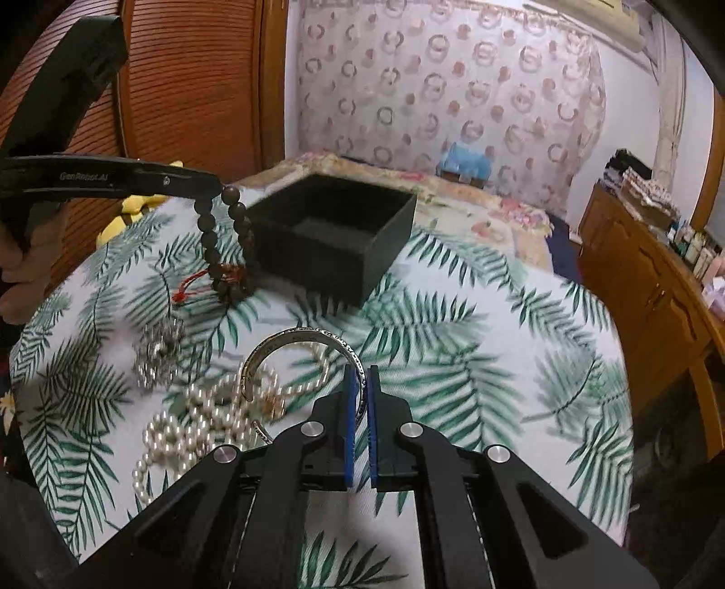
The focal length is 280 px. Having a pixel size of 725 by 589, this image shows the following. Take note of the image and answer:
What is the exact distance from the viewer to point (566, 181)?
4.695 feet

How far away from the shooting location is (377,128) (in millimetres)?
1790

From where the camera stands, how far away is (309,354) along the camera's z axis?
0.630ft

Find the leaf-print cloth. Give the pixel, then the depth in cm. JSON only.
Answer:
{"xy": [475, 325], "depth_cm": 21.9}

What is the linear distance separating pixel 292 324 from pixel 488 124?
2020 mm

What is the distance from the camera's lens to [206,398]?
0.474 ft

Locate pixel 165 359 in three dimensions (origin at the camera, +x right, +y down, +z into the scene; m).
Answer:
(-0.152, 0.042, 0.176)

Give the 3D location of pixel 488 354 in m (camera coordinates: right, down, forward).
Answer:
(0.098, 0.038, 0.198)

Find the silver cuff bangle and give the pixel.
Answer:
[308, 344]

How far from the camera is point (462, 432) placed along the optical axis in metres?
0.155

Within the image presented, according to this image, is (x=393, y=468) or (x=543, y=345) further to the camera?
(x=543, y=345)

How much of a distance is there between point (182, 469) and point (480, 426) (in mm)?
183

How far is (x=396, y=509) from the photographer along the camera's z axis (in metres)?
0.121

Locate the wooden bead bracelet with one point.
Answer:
[226, 243]

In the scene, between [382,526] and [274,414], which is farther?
[274,414]

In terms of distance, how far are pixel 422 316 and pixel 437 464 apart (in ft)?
0.546

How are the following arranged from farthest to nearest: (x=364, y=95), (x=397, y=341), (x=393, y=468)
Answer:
(x=364, y=95)
(x=397, y=341)
(x=393, y=468)

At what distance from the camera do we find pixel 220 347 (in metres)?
0.190

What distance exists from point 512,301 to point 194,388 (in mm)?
274

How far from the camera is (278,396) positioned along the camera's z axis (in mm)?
165
